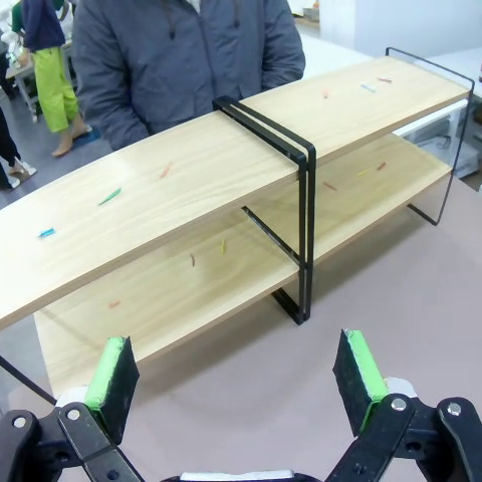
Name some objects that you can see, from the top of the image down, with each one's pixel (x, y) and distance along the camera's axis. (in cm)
- wooden shelf: [355, 191]; 62.5 cm
- wooden shelf: [166, 297]; 53.2 cm

